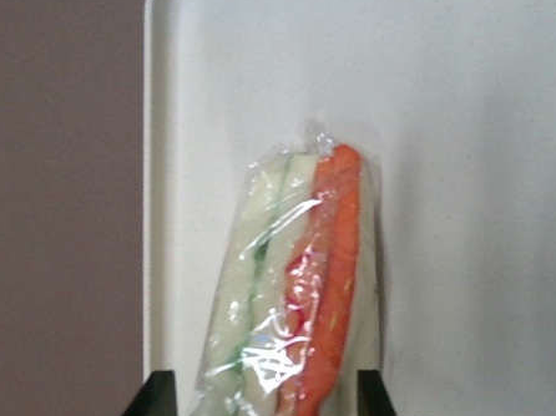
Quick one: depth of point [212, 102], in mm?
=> Somewhere near 204 millimetres.
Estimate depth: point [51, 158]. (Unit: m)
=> I'd say 0.232 metres.
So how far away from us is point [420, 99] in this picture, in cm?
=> Looks like 18.2 centimetres.
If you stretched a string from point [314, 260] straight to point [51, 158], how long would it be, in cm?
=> approx 15.1 centimetres
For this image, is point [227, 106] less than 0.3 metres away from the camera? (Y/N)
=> Y
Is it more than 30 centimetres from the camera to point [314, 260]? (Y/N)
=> N
